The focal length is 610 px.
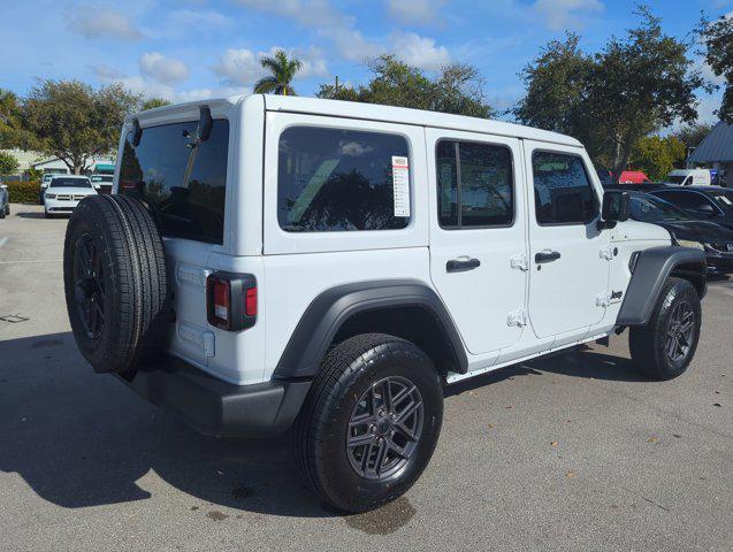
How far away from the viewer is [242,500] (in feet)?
10.6

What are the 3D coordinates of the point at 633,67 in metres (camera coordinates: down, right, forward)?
(-7.78, 9.94, 22.58)

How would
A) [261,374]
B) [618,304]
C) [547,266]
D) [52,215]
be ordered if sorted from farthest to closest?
[52,215], [618,304], [547,266], [261,374]

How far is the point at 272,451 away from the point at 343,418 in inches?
45.8

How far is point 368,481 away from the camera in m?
3.02

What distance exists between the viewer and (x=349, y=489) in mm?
2936

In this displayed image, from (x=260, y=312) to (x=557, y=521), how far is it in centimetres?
183

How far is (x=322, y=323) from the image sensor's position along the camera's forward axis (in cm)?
276

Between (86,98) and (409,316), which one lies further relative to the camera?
(86,98)

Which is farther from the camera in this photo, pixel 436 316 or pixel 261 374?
pixel 436 316

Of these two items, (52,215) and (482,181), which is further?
(52,215)

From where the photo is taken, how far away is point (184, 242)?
9.74 ft

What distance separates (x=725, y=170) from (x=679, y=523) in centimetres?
4261

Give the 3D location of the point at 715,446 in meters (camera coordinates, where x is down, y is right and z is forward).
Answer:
(1.12, 2.28, 3.97)

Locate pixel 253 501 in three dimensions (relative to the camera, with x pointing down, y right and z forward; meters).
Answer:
(1.20, -0.60, 3.21)

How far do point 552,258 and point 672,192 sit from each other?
32.5 ft

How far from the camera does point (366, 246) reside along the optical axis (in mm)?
3008

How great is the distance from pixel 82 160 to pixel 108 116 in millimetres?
3325

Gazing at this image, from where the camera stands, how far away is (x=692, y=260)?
16.8ft

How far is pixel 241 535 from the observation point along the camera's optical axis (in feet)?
9.50

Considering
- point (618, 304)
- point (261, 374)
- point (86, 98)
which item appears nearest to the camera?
point (261, 374)

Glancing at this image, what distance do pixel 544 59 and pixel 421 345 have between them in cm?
2648

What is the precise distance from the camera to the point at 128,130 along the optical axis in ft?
12.4
